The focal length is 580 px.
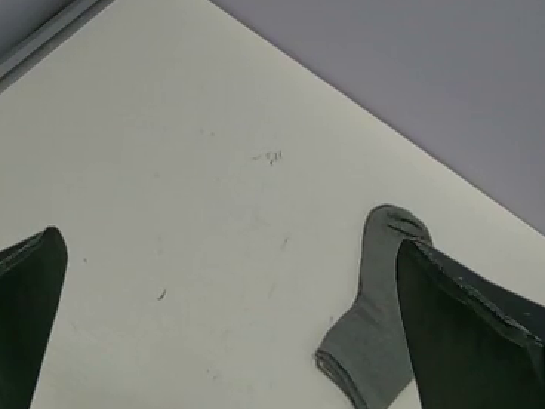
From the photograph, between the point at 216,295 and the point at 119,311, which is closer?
the point at 119,311

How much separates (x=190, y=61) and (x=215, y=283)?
268mm

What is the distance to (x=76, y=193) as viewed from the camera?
497 millimetres

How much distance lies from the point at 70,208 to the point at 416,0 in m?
0.43

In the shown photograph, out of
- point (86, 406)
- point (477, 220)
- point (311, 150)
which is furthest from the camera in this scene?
point (477, 220)

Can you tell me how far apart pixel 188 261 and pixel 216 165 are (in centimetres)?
11.7

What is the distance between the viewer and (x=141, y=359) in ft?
1.48

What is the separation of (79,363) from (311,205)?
291mm

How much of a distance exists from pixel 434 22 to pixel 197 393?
463 mm

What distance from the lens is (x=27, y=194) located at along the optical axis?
0.47m

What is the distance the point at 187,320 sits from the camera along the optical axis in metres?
0.49

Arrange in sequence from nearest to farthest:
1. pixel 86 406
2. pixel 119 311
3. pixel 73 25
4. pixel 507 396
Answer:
pixel 507 396 → pixel 86 406 → pixel 119 311 → pixel 73 25

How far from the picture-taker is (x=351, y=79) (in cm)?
72.6

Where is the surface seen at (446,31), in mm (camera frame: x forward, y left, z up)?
(646, -194, 193)

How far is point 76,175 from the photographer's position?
506mm

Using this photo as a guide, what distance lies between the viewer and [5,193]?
46.7 cm

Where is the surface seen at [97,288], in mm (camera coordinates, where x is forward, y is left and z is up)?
(464, 141, -67)

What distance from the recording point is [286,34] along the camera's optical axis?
71.2 centimetres

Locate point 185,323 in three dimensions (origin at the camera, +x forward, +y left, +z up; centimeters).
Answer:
(48.4, 7.2, -9.9)

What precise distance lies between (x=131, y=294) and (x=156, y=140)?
0.544 ft

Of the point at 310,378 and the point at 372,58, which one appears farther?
the point at 372,58

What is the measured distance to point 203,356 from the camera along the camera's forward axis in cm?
47.6

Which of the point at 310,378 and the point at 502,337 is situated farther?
the point at 310,378
